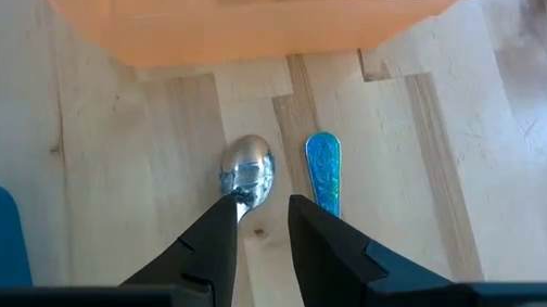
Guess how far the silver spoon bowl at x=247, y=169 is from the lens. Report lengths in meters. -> 0.194
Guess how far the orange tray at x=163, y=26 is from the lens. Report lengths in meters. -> 0.146
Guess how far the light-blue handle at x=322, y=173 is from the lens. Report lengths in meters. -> 0.198
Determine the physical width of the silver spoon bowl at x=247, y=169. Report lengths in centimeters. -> 3.3
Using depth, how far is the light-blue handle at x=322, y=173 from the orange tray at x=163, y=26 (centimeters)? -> 11.4
